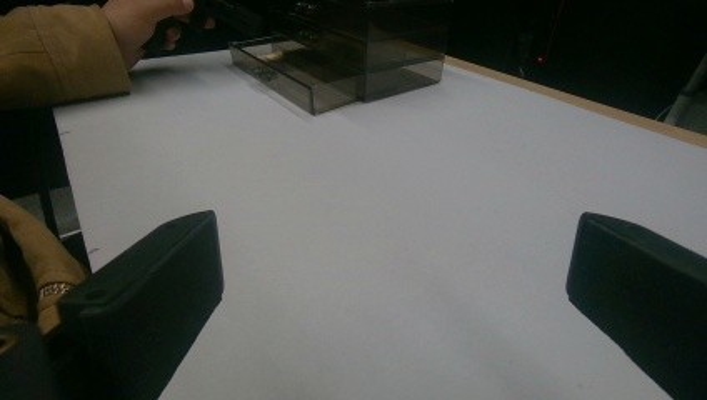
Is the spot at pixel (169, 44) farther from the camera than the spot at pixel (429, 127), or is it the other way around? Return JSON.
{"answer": "spot at pixel (169, 44)"}
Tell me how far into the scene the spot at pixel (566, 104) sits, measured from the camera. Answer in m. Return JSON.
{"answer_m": 0.442}
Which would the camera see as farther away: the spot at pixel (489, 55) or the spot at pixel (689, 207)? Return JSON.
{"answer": "spot at pixel (489, 55)"}
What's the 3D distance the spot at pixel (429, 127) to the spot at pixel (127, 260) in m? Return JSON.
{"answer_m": 0.346}
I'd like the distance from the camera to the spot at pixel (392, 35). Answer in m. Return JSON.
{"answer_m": 0.404}
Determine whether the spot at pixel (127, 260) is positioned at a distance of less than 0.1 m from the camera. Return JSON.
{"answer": true}
